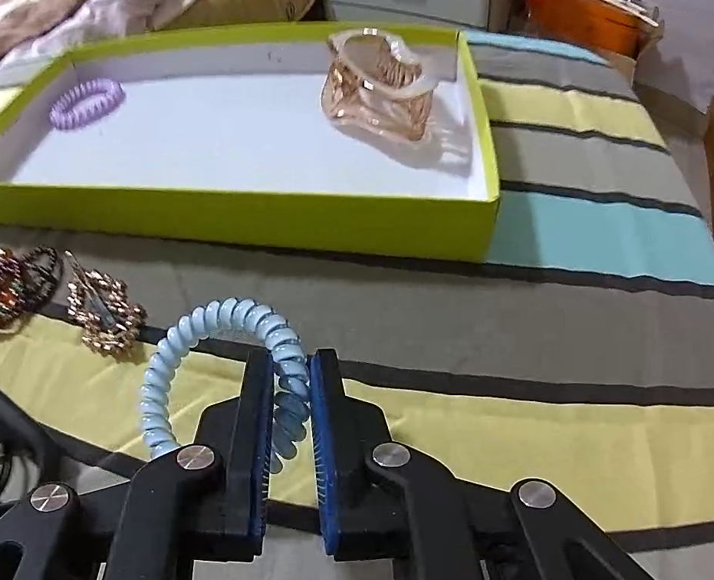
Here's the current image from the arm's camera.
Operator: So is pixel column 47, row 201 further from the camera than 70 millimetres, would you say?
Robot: yes
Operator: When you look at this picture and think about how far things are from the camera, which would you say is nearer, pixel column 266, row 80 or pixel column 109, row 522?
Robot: For pixel column 266, row 80 versus pixel column 109, row 522, closer to the camera is pixel column 109, row 522.
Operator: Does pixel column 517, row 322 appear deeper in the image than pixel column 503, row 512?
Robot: yes
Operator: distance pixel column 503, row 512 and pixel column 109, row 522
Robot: distance from pixel column 503, row 512 to pixel column 109, row 522 is roughly 66 millimetres
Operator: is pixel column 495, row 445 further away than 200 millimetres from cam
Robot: no
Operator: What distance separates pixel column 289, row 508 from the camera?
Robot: Measured from the camera, pixel column 289, row 508 is 132 millimetres away.
